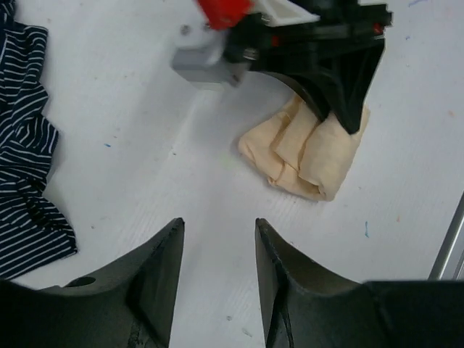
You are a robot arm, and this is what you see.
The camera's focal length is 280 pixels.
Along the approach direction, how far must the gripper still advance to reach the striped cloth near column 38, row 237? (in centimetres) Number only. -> 4.3
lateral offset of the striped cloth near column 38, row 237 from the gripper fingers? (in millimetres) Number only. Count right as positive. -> -164
